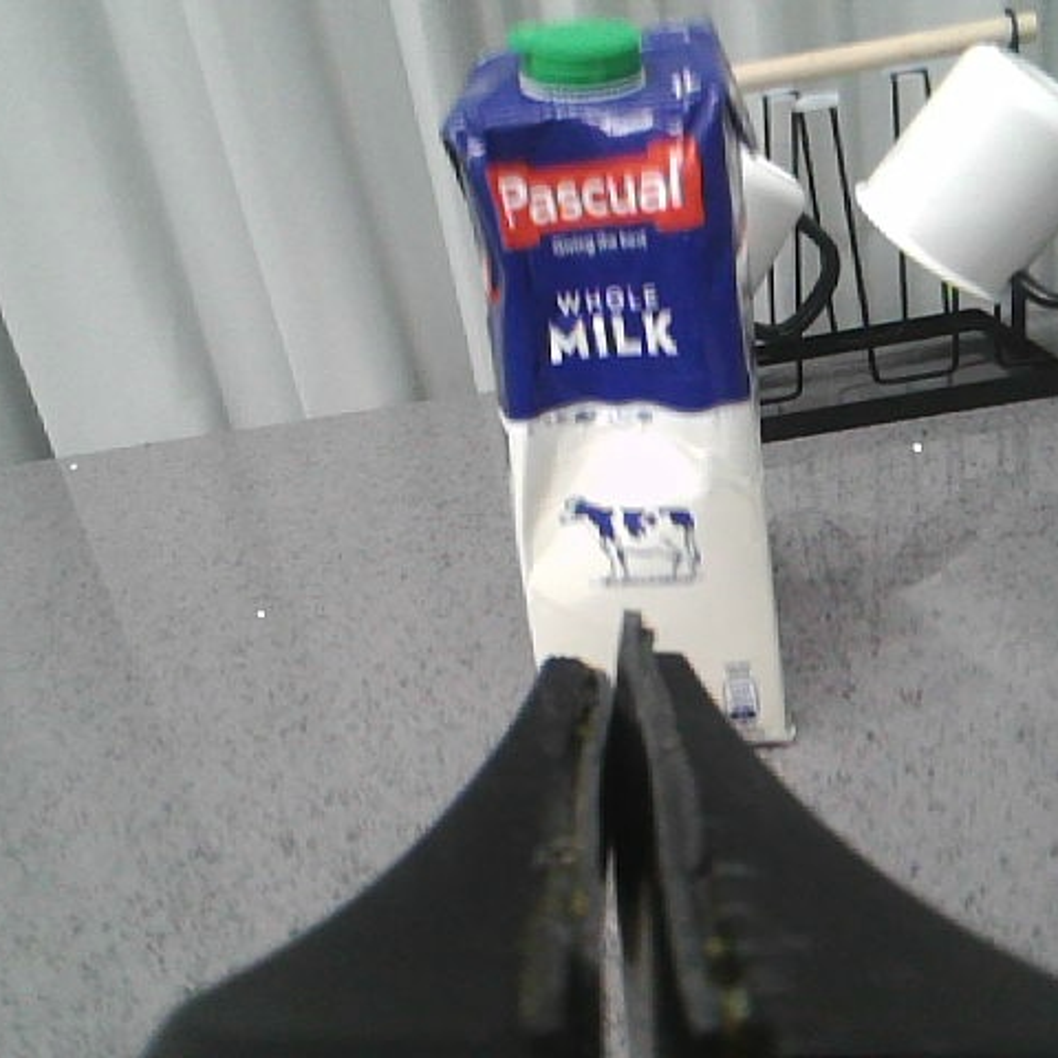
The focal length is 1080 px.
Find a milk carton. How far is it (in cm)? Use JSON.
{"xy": [594, 133], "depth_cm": 26.6}
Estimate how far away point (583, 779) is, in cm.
9.1
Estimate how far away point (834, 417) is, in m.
0.56
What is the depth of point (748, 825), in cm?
8.1
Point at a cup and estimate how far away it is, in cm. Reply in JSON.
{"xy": [995, 164], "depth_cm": 48.3}
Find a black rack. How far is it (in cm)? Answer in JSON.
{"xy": [911, 364], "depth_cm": 63.2}
